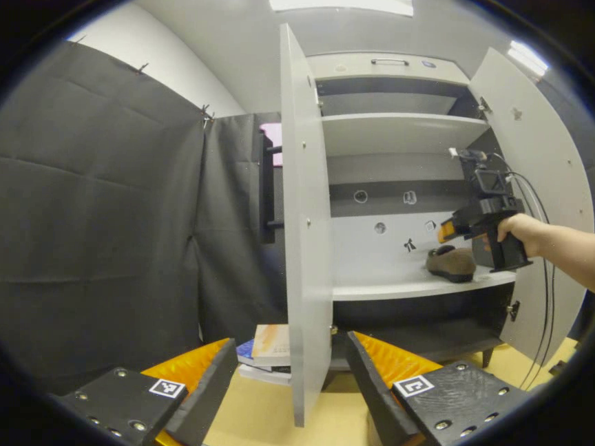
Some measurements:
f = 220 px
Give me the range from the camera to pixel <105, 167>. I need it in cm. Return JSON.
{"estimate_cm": 64.1}
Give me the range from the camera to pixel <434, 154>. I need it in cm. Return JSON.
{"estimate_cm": 62.9}
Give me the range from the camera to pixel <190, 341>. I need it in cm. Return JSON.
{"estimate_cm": 79.1}
